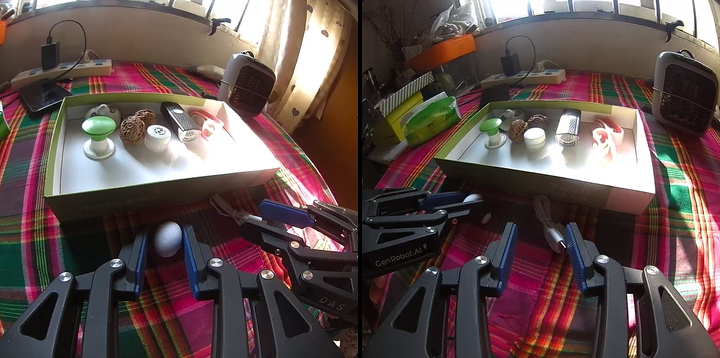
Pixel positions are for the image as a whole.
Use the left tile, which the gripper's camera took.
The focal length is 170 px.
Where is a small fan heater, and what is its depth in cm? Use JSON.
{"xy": [250, 82], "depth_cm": 25.4}
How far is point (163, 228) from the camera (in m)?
0.11
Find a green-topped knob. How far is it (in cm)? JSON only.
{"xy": [98, 128], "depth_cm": 13.9}
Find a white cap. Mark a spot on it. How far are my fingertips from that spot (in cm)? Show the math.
Where the fingertips would meet: at (163, 231), depth ~ 13.1 cm
White cap: at (157, 138), depth ~ 16.8 cm
Forward = object depth - fingertip depth = 16.8 - 13.1 = 3.7 cm
Right of the fingertips ~ -0.6 cm
Down from the fingertips ~ -8.5 cm
Straight-line distance = sqrt(forward**2 + right**2 + down**2) = sqrt(3.7**2 + (-0.6)**2 + (-8.5)**2) = 9.3 cm
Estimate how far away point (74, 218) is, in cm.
11.6
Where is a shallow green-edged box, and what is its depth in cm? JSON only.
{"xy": [137, 204], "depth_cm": 12.6}
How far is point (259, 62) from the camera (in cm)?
22.6
